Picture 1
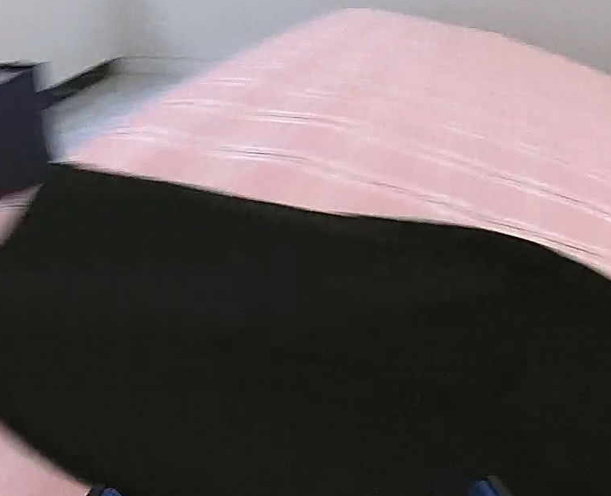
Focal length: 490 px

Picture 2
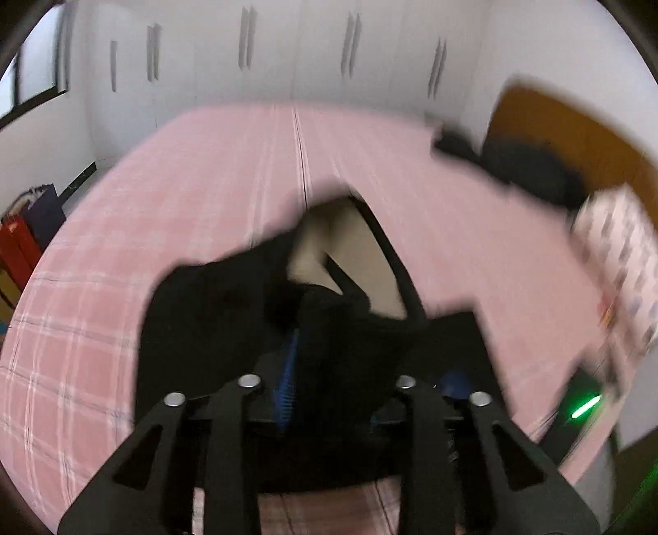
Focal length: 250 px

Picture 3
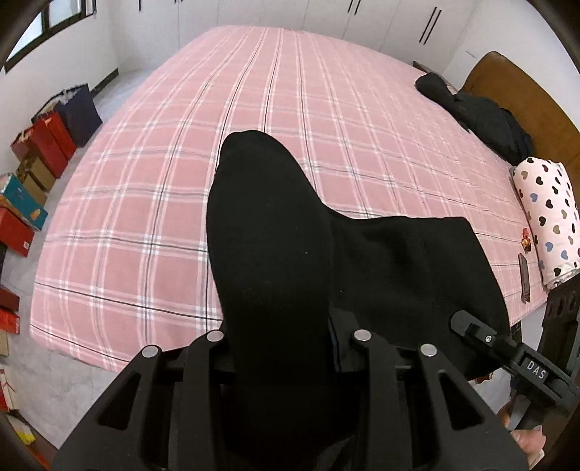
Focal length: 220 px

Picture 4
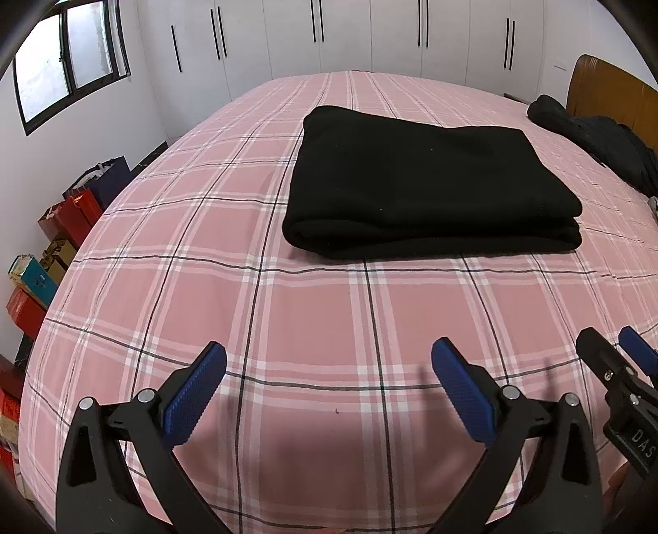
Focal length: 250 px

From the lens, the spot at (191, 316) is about 15.3cm away.
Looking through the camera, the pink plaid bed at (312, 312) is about 15.3cm away.
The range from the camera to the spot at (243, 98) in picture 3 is 43.6cm.
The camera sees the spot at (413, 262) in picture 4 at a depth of 17.4cm.
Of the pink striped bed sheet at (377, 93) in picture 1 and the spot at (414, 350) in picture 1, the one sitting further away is the pink striped bed sheet at (377, 93) in picture 1.
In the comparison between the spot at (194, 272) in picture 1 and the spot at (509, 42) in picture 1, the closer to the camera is the spot at (194, 272) in picture 1.
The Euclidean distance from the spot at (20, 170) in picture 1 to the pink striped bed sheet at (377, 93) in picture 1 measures 121.5cm.
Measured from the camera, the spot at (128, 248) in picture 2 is 30.6cm away.
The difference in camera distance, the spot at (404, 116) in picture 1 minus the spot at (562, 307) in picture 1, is 26.8cm.
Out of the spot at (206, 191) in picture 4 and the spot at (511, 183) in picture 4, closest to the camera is the spot at (511, 183) in picture 4.
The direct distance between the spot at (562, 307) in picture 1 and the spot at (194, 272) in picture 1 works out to 20.9cm.
